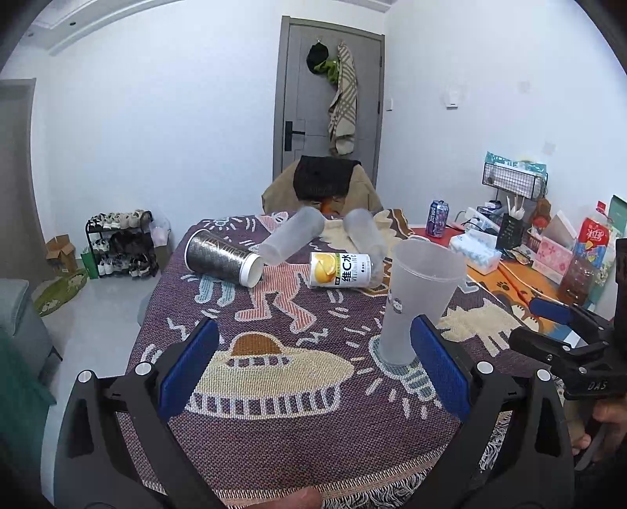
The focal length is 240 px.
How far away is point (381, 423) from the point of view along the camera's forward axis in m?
0.20

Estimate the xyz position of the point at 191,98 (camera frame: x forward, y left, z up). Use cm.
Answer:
(135.4, 90.9, 112.6)

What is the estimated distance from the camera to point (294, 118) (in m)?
1.63

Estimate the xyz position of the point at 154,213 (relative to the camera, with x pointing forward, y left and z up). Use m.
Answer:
(1.647, 1.305, 0.302)

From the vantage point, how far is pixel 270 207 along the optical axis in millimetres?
1221

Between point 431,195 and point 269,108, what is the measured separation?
1.30m

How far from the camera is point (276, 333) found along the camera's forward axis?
0.32m

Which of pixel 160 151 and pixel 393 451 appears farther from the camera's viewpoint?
pixel 160 151

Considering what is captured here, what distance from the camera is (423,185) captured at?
1429 mm

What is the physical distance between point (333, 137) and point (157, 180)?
141.1 cm

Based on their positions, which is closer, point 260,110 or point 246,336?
point 246,336

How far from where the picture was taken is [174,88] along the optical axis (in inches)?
49.86

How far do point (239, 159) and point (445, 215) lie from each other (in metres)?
1.52

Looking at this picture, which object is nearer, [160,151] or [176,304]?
[176,304]

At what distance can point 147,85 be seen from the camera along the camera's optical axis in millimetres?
1173

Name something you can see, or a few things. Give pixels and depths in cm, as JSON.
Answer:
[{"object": "patterned cloth", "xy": [274, 411], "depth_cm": 21.5}, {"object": "dark patterned cup", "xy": [223, 257], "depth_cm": 39.6}, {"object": "frosted plastic cup", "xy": [419, 298], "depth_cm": 21.5}]

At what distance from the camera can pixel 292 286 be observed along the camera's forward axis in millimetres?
433

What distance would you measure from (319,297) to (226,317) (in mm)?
159
